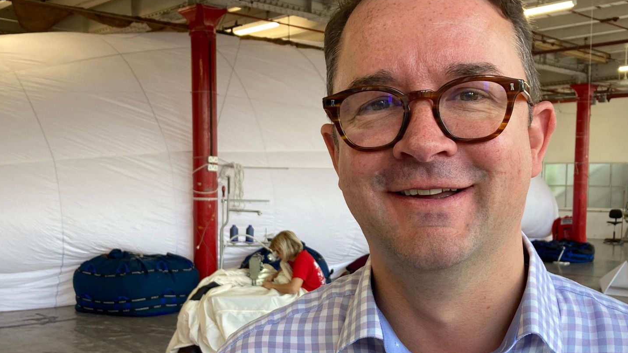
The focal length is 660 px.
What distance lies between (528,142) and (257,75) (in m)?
10.4

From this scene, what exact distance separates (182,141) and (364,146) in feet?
30.7

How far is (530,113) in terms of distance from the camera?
3.67 feet

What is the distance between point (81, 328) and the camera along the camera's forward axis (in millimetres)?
7908

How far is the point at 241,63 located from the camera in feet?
36.9

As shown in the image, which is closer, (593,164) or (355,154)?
(355,154)

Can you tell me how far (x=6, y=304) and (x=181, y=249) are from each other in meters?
2.40

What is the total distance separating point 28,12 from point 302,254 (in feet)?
23.7

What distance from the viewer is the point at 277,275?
6634 mm

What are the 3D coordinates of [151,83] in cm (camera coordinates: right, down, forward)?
(-251, -144, 1037)

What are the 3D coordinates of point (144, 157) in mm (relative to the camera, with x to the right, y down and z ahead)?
(-2480, -285, 9823)

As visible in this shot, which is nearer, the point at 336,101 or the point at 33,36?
the point at 336,101

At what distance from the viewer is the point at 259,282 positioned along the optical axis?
650cm

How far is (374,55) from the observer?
107 cm

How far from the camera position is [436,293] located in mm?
1038

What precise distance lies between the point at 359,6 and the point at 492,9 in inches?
9.0

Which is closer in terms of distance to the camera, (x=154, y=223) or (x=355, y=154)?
(x=355, y=154)

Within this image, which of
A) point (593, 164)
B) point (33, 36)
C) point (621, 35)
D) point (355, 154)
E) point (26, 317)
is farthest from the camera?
point (593, 164)

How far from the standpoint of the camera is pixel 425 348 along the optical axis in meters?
1.09

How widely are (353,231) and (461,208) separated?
33.5 ft

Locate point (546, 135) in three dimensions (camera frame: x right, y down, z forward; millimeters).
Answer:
(436, -77, 1215)

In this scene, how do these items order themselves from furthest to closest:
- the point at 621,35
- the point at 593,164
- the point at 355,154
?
the point at 593,164
the point at 621,35
the point at 355,154

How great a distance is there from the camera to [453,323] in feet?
3.49
